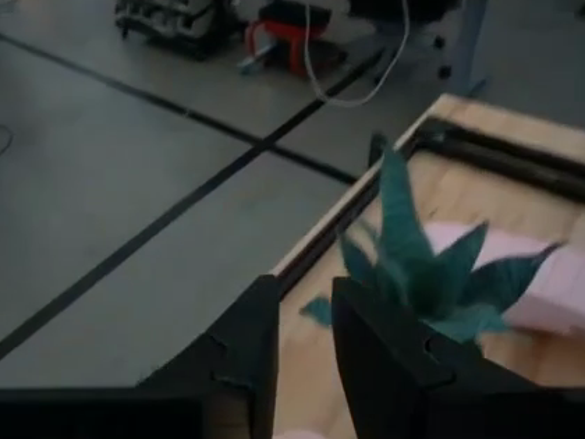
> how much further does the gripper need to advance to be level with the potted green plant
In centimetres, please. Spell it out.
twenty-two centimetres
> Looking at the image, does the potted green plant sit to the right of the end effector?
yes
